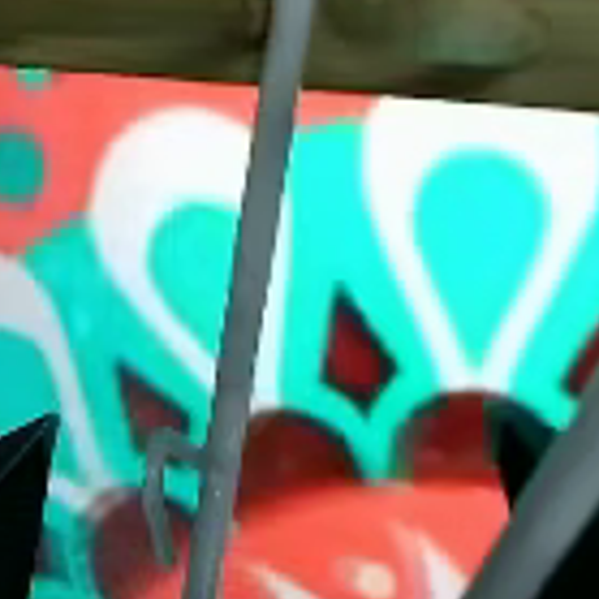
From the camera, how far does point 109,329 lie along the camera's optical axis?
196mm

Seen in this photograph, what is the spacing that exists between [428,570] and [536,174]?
0.232ft

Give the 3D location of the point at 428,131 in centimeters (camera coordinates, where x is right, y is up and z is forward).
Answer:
(2.1, 2.7, 16.9)

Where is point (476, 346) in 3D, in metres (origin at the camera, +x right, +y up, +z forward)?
(0.029, -0.008, 0.173)

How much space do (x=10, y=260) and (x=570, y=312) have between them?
0.106 m

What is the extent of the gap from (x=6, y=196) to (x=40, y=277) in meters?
0.017

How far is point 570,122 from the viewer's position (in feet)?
0.531

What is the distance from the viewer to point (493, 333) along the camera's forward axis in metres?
0.171

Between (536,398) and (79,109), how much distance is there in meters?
0.096

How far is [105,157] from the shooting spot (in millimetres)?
190

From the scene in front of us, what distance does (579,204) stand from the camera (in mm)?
163

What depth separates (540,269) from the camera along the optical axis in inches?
6.58

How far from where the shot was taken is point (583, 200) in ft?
0.535

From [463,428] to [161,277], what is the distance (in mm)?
61

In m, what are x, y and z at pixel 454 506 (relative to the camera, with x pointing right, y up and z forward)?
(0.026, -0.035, 0.178)

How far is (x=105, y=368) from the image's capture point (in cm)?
19.7

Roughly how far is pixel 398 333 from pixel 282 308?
0.021m

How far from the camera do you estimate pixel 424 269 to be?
0.173 metres
